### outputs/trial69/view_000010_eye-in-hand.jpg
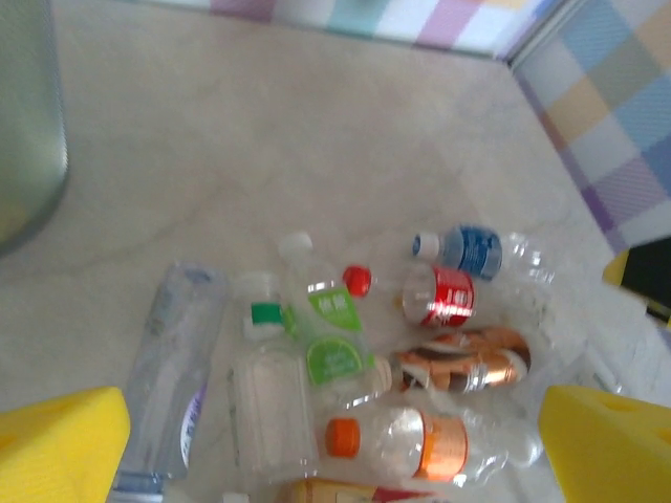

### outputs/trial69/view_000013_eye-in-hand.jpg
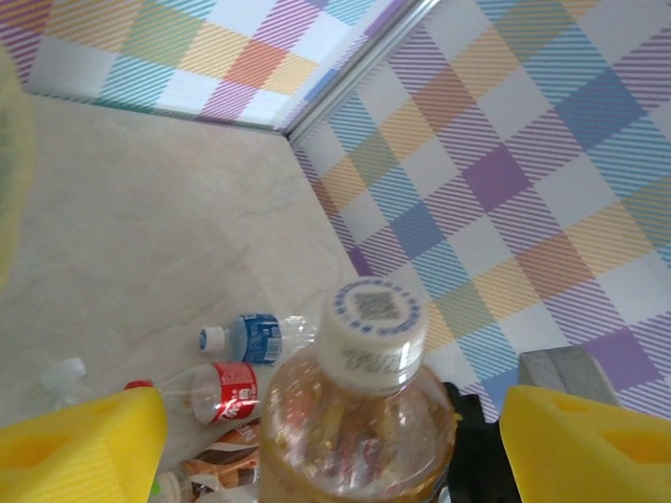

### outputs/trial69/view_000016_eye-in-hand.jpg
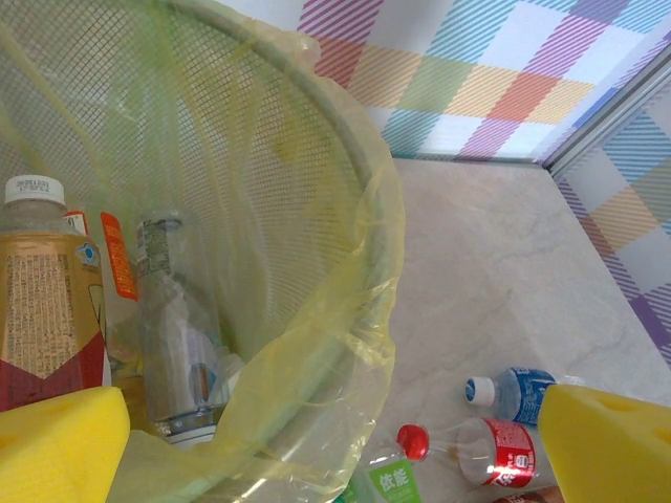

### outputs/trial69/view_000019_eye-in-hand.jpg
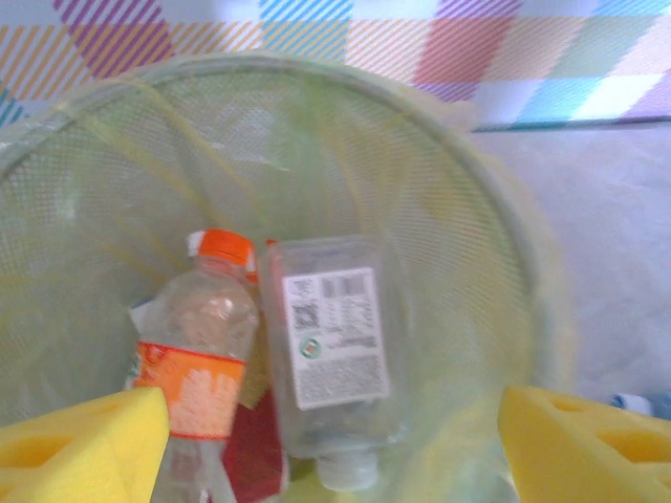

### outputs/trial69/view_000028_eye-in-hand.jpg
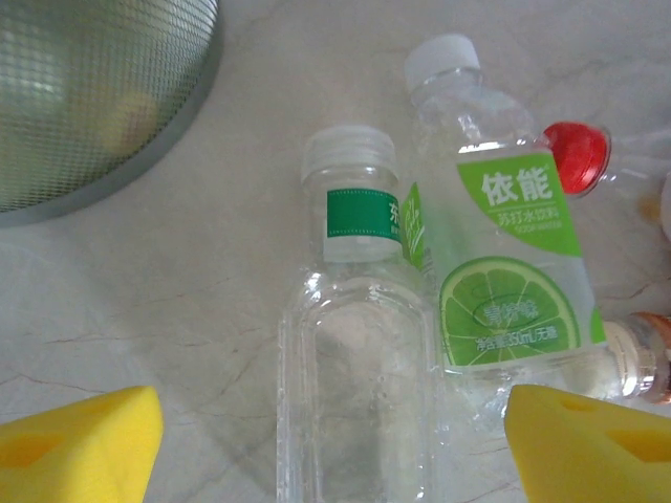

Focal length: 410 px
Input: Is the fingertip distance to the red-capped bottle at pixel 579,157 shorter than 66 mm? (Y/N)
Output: N
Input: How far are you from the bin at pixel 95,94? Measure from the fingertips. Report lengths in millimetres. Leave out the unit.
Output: 132
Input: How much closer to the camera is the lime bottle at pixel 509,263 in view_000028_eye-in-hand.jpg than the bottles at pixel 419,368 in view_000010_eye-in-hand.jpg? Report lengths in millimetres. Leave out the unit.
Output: 233
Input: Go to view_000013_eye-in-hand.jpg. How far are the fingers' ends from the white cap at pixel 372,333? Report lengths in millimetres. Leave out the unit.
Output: 23
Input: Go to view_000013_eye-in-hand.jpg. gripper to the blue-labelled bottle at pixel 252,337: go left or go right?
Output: left
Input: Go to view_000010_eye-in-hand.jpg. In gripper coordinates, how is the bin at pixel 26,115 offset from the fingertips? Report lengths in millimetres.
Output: left by 185; up by 39; forward by 193
